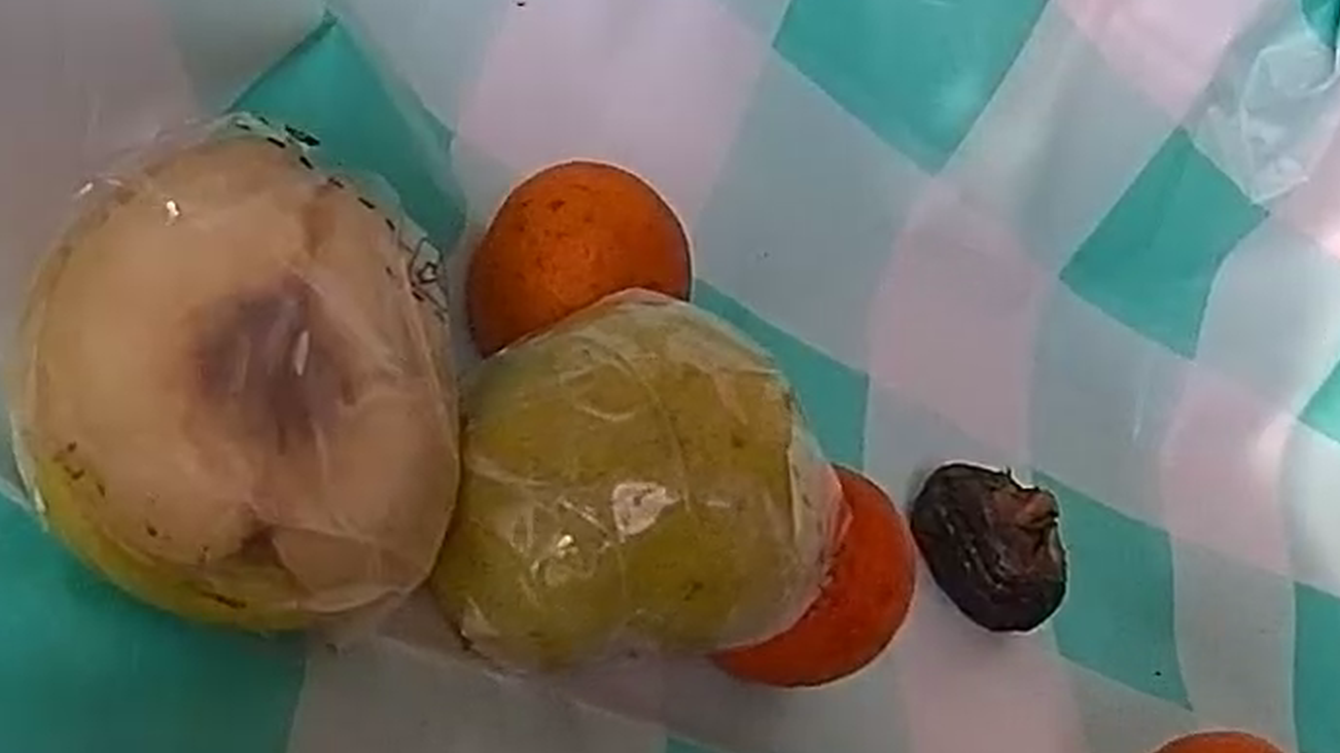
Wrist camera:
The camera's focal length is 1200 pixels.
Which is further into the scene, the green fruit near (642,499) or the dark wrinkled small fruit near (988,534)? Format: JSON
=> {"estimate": "dark wrinkled small fruit"}
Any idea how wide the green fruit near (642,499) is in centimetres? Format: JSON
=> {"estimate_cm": 5.2}
